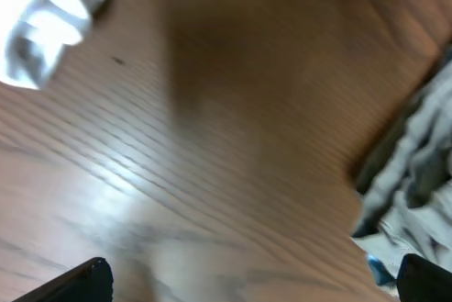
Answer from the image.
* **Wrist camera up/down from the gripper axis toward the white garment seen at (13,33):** up
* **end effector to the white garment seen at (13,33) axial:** 7.1 centimeters
